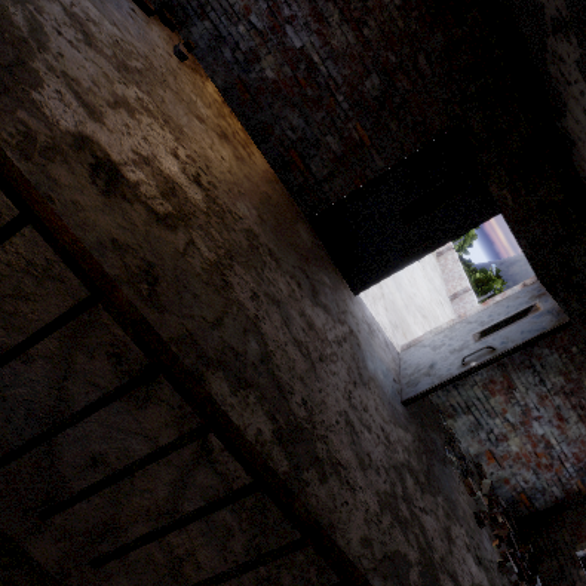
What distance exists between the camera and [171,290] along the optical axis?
10.0 feet

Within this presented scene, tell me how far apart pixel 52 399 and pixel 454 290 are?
15243 mm

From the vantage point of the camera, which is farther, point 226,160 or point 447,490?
point 447,490

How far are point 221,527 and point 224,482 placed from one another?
0.22 metres

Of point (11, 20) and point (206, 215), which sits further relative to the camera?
point (206, 215)

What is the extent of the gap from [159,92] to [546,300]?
15.9 ft

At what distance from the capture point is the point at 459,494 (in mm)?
5866

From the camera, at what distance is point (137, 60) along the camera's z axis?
170 inches

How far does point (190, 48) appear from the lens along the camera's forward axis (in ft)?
18.2

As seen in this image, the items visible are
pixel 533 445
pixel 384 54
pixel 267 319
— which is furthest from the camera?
pixel 533 445

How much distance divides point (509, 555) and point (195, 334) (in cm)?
553

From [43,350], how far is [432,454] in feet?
16.0

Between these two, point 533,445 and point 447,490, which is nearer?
point 447,490

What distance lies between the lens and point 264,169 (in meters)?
5.81

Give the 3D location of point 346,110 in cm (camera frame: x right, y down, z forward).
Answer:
(66, -223, 562)

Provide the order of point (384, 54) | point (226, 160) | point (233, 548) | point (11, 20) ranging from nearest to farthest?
point (233, 548)
point (11, 20)
point (226, 160)
point (384, 54)

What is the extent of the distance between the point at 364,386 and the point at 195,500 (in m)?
2.86

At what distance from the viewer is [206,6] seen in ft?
17.9

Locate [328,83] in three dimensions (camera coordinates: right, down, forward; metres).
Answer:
(0.43, -2.51, 5.53)

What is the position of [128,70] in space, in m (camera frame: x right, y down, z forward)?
(-1.36, -1.87, 4.06)

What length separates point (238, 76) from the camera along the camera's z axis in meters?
5.70

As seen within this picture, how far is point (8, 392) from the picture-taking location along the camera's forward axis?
1.93m

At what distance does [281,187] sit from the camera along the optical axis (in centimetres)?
601
